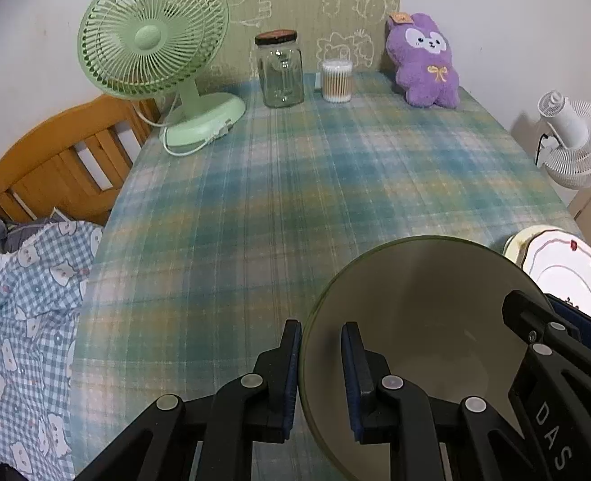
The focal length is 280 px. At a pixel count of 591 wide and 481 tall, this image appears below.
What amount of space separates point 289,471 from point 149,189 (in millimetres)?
398

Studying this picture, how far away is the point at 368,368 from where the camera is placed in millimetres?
81

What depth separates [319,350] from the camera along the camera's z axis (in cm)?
10.7

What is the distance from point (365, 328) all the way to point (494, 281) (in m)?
0.073

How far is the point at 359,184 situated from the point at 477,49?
54.5 cm

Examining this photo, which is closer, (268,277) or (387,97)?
(268,277)

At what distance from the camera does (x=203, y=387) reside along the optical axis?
0.687 feet

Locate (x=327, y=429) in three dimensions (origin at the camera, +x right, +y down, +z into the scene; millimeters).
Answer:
(10, 68, 83)

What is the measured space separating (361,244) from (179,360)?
0.213m

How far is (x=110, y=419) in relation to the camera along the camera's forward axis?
0.189 m

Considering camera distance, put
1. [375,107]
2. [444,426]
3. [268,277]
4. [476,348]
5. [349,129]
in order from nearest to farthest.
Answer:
[444,426]
[476,348]
[268,277]
[349,129]
[375,107]

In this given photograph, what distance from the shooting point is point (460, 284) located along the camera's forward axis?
0.126m

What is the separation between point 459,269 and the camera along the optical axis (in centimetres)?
12.5

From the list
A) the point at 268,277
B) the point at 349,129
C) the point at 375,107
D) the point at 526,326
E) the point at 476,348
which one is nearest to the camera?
the point at 526,326

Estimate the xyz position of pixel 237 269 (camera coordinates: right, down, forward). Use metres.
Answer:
(-0.059, 0.029, 0.276)

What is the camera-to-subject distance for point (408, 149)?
36.4 centimetres

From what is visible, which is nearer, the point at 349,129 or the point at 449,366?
the point at 449,366

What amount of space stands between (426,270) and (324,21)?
0.556 m

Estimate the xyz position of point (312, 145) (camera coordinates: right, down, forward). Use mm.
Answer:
(23, -138, 386)

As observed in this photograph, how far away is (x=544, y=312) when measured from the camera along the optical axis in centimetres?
8.0

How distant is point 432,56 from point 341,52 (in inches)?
7.78

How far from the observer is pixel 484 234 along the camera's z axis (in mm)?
266

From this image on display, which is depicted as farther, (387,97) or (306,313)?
(387,97)
